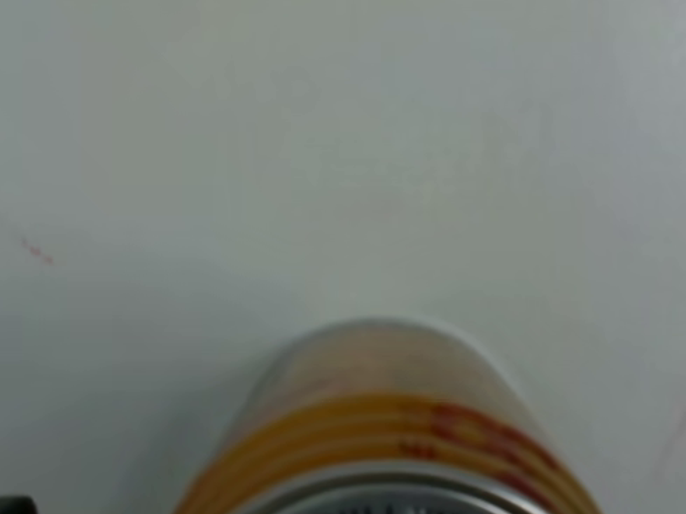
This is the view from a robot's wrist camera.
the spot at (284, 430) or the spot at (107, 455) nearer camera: The spot at (284, 430).
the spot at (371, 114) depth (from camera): 175 mm.
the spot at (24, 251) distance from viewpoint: 179 mm.
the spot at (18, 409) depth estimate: 180 mm.
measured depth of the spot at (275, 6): 174 mm.
